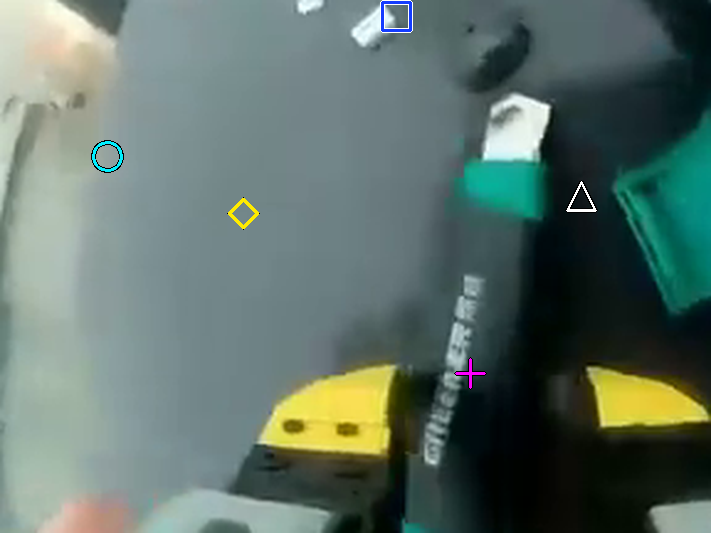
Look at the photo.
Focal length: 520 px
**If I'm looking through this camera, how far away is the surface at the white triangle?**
Approx. 12.8 cm

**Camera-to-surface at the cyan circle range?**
Approx. 36.2 cm

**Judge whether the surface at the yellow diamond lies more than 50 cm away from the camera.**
No

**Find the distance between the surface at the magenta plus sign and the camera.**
Approx. 11.5 cm

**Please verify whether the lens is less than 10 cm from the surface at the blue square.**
No

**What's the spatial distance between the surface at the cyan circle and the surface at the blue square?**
Approx. 27.2 cm

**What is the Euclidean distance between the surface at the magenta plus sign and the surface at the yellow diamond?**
Approx. 13.7 cm

